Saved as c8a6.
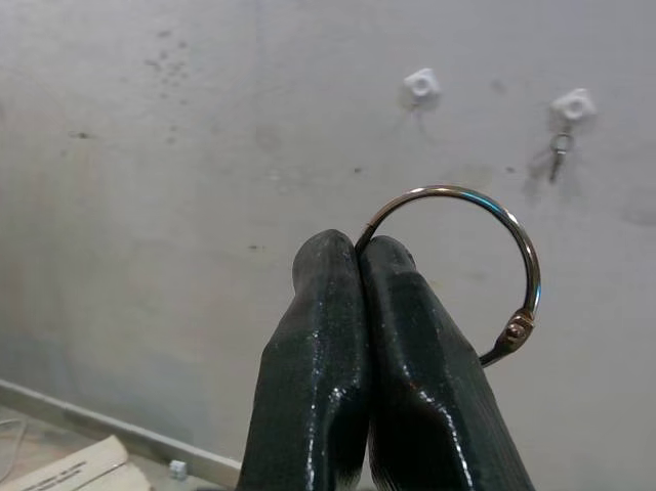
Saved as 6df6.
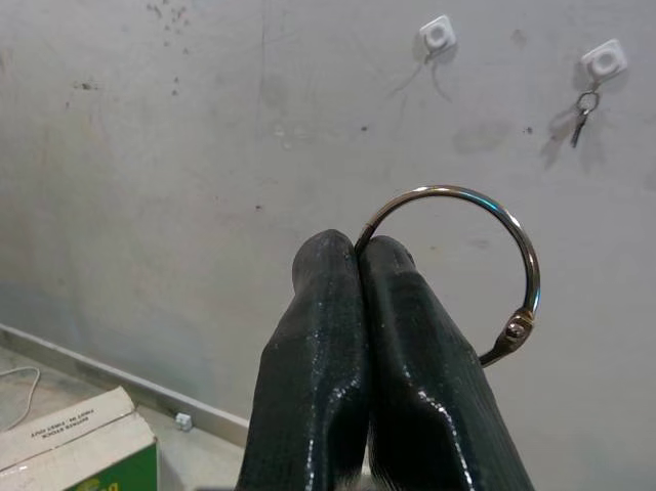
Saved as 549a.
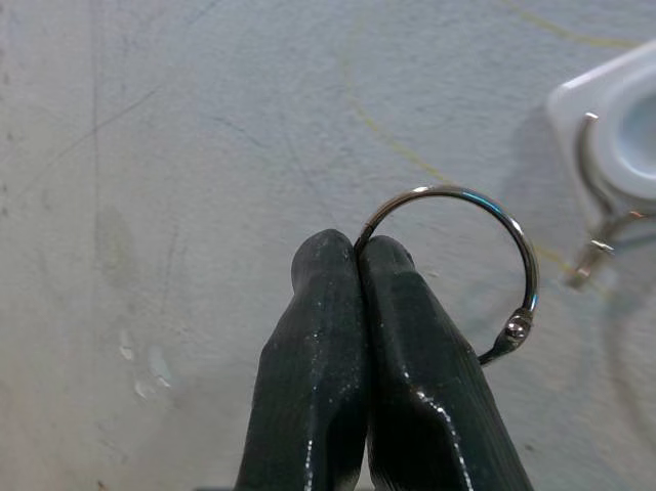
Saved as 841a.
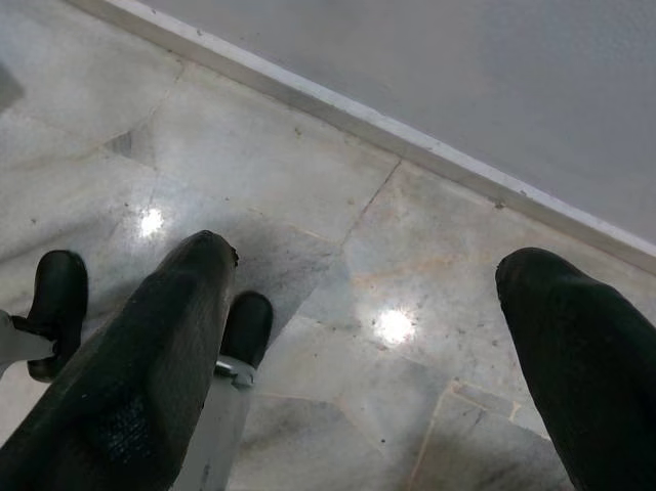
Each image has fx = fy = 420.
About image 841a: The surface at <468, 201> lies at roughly 64 centimeters from the camera.
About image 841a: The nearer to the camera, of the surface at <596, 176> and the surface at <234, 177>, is the surface at <596, 176>.
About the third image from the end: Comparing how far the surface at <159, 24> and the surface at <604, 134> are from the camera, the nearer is the surface at <604, 134>.
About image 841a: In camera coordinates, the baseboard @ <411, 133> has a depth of 55 centimeters.
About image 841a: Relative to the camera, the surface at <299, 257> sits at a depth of 64 centimeters.
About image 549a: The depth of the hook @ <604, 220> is 11 centimeters.
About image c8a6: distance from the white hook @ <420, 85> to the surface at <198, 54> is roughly 43 centimeters
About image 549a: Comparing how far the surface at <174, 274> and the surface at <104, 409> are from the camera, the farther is the surface at <104, 409>.
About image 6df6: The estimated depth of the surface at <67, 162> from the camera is 93 centimeters.
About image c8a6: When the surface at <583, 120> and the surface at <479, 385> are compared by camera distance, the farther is the surface at <583, 120>.
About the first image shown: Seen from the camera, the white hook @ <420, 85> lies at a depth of 64 centimeters.
